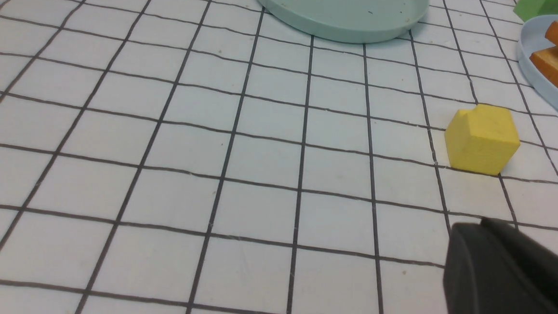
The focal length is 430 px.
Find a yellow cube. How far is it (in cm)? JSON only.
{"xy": [482, 139], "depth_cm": 28.2}
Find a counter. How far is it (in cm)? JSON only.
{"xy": [192, 159], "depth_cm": 26.3}
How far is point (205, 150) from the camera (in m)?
0.270
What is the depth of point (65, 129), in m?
0.260
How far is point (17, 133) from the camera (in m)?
0.251
